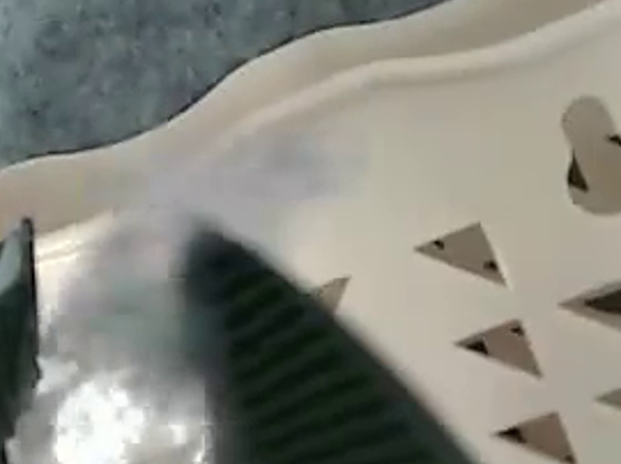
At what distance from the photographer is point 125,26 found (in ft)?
0.704

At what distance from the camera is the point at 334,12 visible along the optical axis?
215 mm

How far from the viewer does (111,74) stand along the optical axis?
0.713 feet

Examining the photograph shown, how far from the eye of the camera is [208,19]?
214mm

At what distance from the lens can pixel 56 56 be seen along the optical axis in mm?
216

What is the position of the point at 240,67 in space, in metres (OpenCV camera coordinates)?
(-0.013, -0.032, 0.202)

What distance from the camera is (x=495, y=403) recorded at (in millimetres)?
163

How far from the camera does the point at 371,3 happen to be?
0.215 meters

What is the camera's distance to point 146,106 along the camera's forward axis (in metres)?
0.219

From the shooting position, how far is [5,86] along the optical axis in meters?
0.216
